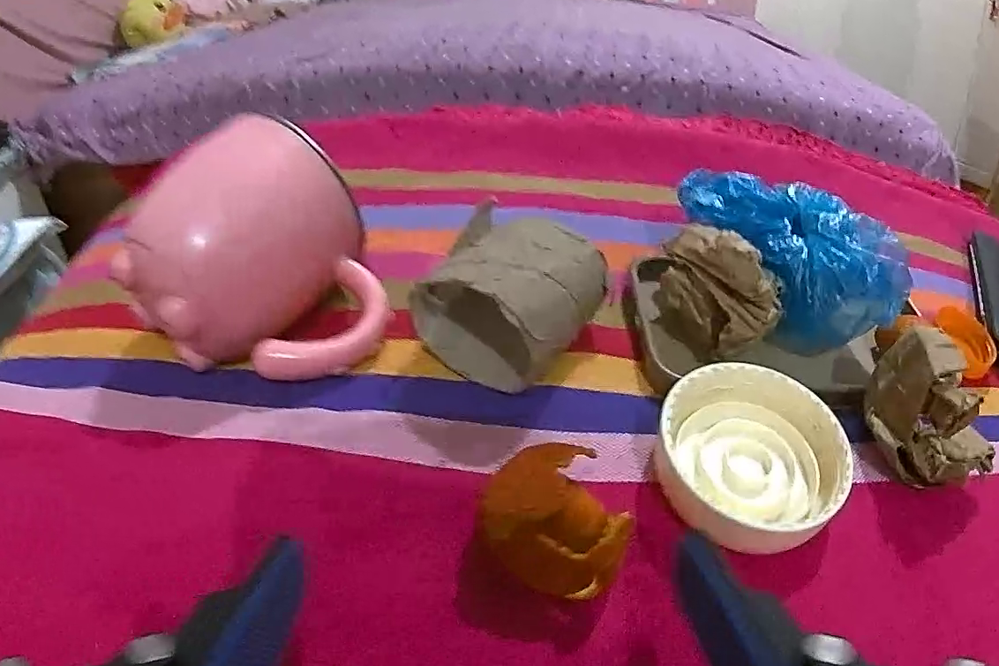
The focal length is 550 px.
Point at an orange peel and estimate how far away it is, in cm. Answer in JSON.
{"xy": [554, 533], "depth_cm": 12.0}
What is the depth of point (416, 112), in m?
0.309
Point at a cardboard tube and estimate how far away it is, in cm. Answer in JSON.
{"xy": [506, 304], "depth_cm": 15.1}
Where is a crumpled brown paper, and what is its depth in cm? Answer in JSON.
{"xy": [925, 410], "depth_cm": 13.2}
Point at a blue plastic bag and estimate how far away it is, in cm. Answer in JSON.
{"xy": [806, 251], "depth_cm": 16.4}
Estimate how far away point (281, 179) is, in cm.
15.6
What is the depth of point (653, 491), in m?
0.150
